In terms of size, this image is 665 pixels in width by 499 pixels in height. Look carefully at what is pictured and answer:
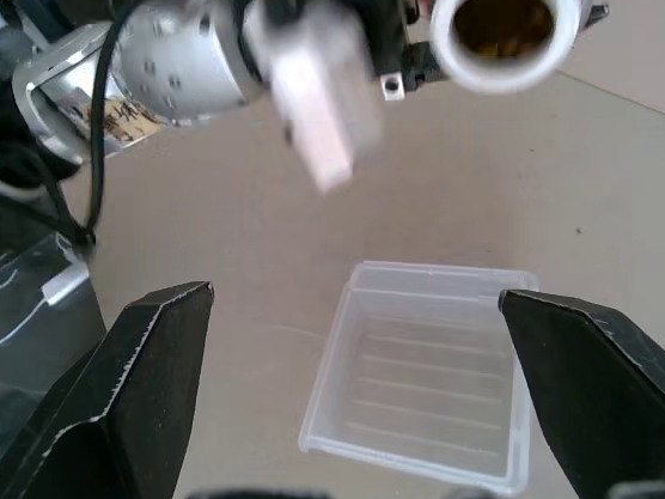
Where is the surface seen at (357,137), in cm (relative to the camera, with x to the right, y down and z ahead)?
(0.7, -3.3, 14.1)

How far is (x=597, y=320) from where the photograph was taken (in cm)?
7.6

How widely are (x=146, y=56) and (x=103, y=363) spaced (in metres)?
0.180

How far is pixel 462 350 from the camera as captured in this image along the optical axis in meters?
0.284

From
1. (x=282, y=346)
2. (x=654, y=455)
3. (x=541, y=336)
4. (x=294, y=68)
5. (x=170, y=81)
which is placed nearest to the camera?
(x=654, y=455)

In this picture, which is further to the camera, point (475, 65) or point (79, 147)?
point (79, 147)

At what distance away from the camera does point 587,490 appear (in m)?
0.077

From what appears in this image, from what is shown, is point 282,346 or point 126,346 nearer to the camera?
point 126,346

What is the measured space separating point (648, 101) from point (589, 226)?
126 millimetres

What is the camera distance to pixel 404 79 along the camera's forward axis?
0.603ft

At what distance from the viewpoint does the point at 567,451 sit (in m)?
0.082

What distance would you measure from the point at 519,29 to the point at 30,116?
21.7 cm

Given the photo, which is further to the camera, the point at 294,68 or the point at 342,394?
the point at 342,394

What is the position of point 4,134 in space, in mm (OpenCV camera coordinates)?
(-166, -58, 233)

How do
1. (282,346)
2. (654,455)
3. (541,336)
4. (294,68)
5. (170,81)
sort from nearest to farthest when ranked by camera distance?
1. (654,455)
2. (541,336)
3. (294,68)
4. (170,81)
5. (282,346)

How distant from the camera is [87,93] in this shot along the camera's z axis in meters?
0.223

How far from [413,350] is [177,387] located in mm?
231

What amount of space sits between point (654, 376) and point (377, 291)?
0.782 feet

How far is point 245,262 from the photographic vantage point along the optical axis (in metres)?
0.365

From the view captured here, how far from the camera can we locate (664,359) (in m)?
0.068

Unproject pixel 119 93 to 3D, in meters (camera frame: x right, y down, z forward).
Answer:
(-0.101, -0.074, 0.220)

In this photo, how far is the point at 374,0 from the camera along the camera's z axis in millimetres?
161

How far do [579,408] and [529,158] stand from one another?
11.96 inches
